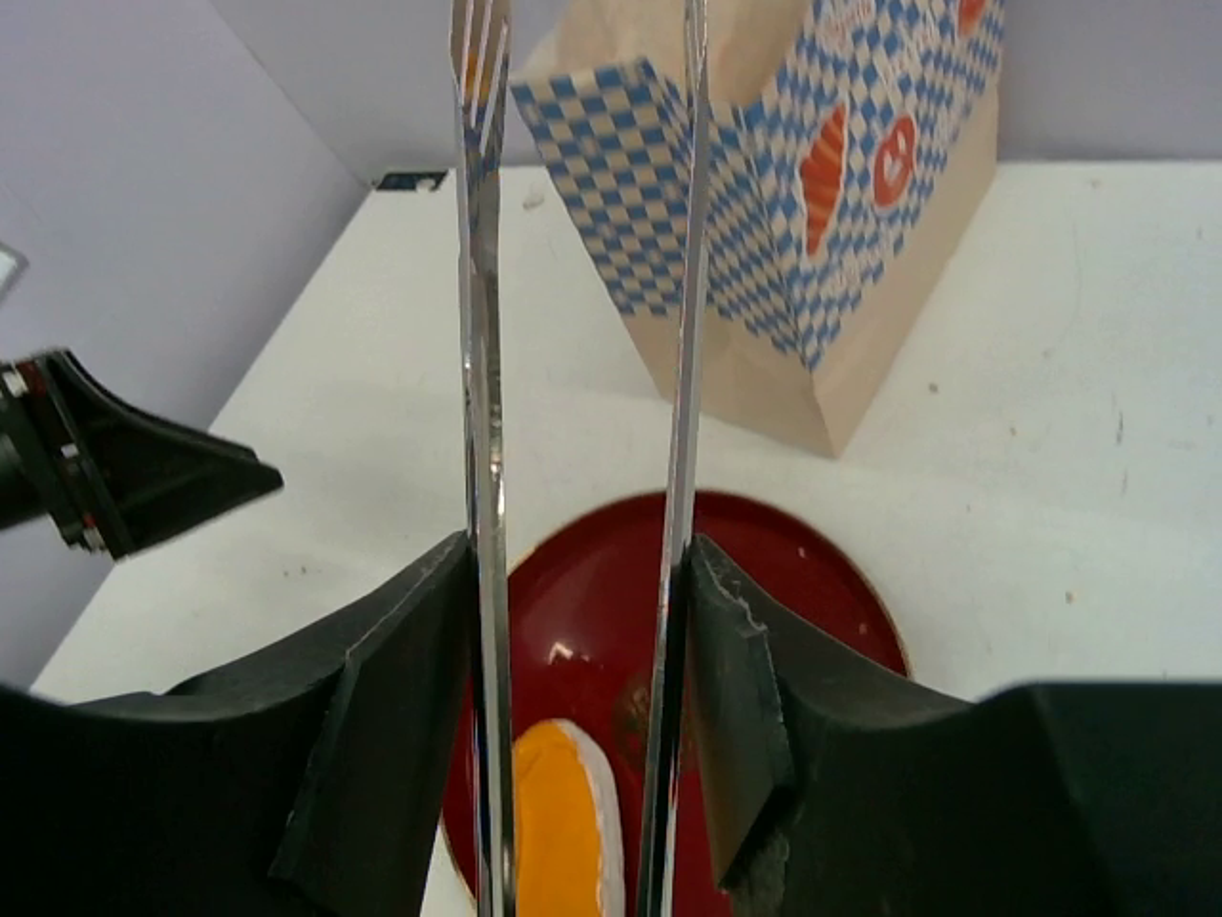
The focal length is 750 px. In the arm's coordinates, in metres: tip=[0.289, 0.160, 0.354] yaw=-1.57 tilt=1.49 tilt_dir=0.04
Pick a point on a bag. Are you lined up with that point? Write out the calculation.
Bag: pixel (854, 106)
Going straight down, the gripper lands at: (830, 820)
Error right in the picture ≈ 0.089 m
Error up in the picture ≈ 0.290 m
Picture right, in the arm's axes = (cos(yaw), sin(yaw)) = (cos(-1.57), sin(-1.57)) = (0.001, -1.000)
Picture up, in the arm's axes = (-sin(yaw), cos(yaw)) = (1.000, 0.001)
Move = error right * picture right + error up * picture up = 0.089 * (0.001, -1.000) + 0.290 * (1.000, 0.001) = (0.290, -0.089) m
New position = tip + move = (0.289, 0.160) + (0.290, -0.089) = (0.579, 0.071) m
Distance to move = sqrt(0.290^2 + (-0.089)^2) = 0.303 m
Lined up (within 0.02 m)? 0.303 >= 0.02, so no
